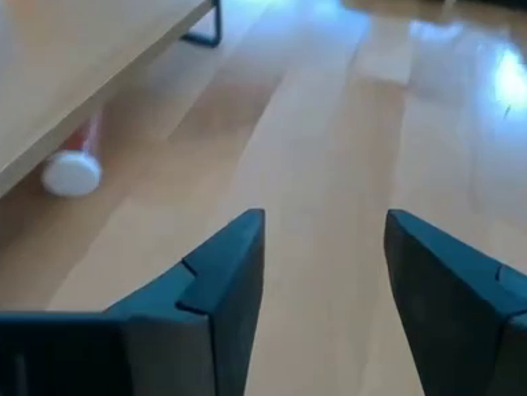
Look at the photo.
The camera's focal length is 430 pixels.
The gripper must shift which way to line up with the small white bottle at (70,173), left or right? left
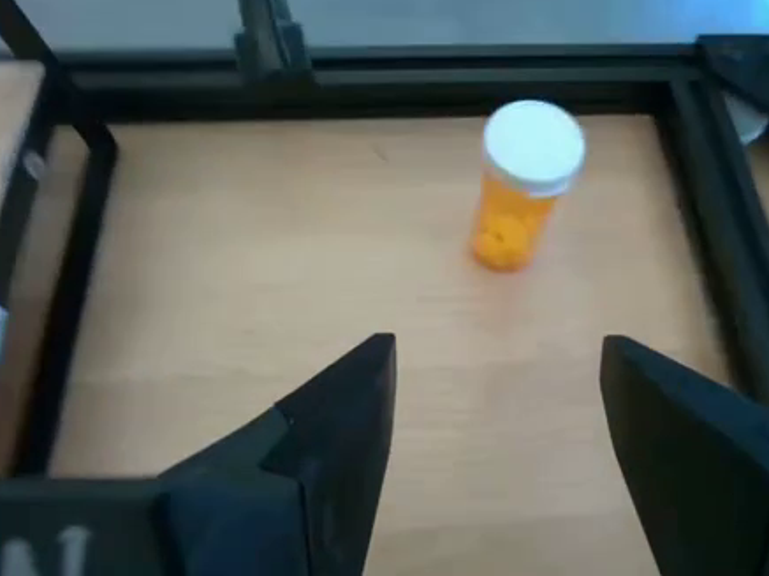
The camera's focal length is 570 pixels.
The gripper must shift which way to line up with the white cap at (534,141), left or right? right
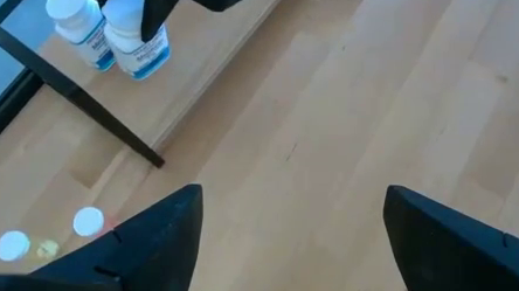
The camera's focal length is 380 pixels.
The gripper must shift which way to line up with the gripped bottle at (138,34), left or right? left
